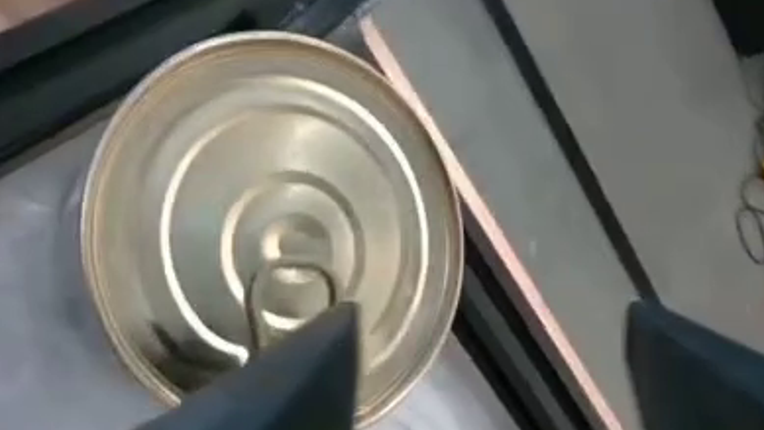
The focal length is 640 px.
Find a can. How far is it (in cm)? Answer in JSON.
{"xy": [268, 209], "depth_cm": 13.4}
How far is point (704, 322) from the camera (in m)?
1.889
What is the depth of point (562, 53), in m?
1.623
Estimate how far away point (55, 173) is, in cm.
14.7
